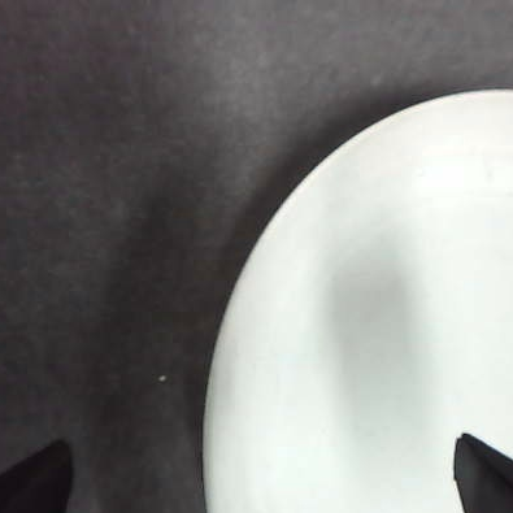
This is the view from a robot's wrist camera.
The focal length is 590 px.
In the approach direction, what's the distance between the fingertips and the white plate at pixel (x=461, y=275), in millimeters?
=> 82 mm
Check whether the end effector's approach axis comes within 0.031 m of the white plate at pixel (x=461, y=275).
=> nope
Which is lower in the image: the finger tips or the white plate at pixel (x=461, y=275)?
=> the finger tips
